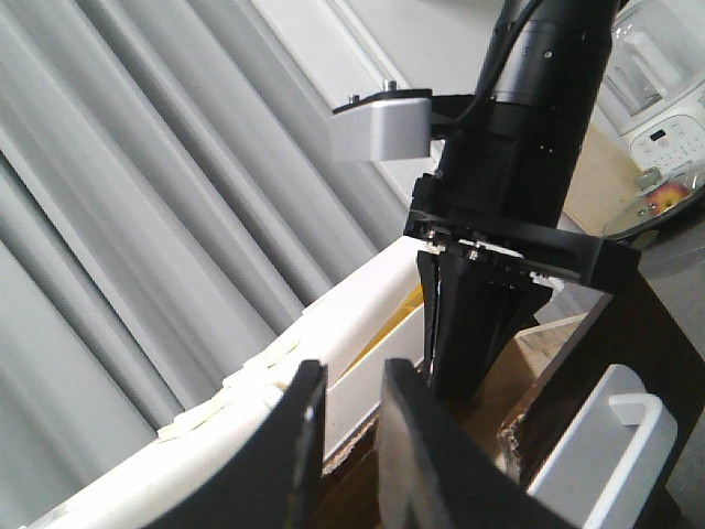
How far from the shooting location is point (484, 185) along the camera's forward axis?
9.90 inches

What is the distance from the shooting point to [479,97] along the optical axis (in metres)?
0.254

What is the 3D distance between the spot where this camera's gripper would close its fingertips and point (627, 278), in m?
0.148

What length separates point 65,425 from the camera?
27.95 inches

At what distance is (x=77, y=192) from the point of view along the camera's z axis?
0.819 meters

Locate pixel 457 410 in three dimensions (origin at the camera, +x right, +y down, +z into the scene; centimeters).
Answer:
(7.4, 11.9, 38.6)

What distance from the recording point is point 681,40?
1146mm

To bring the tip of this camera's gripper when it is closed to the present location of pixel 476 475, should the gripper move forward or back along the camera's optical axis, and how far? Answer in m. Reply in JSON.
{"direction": "back", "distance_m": 0.043}

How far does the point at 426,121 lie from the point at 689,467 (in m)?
0.391

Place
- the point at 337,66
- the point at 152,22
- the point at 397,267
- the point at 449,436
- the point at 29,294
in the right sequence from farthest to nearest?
1. the point at 337,66
2. the point at 152,22
3. the point at 29,294
4. the point at 397,267
5. the point at 449,436

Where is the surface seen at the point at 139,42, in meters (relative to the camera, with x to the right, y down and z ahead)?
(-0.357, -0.334, 0.913)

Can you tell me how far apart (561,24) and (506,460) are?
19.1 centimetres

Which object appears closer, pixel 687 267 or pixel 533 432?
pixel 533 432

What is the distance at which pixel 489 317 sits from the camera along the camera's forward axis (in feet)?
0.865

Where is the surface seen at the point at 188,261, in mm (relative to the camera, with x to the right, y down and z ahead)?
(-246, 29, 815)

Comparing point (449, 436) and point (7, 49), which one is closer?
point (449, 436)

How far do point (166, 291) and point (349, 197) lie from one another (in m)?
0.395

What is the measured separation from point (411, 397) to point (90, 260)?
2.481ft

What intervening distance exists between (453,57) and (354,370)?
3.353 ft

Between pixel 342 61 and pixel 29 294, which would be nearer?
pixel 29 294

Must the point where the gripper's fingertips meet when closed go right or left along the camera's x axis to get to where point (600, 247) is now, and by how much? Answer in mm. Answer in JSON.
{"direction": "right", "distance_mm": 94}

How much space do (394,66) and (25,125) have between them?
67.8cm

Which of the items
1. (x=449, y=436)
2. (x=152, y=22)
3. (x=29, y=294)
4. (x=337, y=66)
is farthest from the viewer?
(x=337, y=66)

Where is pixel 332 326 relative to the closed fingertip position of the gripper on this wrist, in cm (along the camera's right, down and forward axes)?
(-1.3, 2.0, 22.9)

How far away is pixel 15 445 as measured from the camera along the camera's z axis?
681mm

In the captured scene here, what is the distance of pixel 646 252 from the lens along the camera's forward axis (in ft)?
3.049

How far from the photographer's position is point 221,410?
0.326 metres
